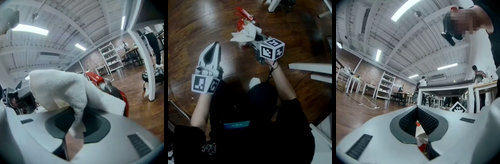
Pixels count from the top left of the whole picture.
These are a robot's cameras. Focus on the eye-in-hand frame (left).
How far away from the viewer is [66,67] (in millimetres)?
5885

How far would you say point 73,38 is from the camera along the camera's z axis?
7.827ft

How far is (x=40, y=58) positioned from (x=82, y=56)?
3.605 meters

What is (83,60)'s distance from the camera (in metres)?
4.617

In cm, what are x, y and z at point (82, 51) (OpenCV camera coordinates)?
(3.8, -272.2, 393.5)

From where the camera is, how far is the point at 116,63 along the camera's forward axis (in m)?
3.312

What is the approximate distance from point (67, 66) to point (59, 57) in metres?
2.146

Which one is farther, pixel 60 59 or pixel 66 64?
pixel 66 64

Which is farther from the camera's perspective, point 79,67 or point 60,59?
point 79,67

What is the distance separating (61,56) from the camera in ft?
12.203

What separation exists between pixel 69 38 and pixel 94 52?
8.001ft

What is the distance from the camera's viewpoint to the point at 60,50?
286.6cm

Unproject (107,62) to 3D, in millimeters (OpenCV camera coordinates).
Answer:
(2106, -1608, 3595)

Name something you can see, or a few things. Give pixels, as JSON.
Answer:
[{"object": "cloth", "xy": [64, 89]}, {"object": "extinguisher", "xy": [119, 93]}]

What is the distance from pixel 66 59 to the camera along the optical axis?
4.573 metres

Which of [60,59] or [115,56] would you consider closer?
[115,56]

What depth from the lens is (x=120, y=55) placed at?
9.636 ft

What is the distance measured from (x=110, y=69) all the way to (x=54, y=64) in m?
5.214
